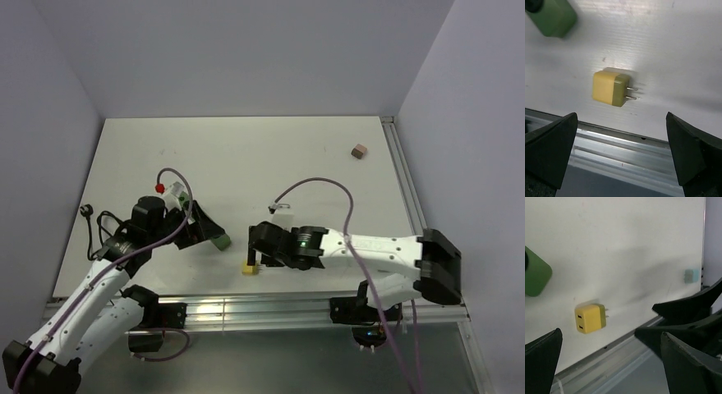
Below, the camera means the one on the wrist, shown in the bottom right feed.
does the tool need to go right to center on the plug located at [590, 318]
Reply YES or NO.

NO

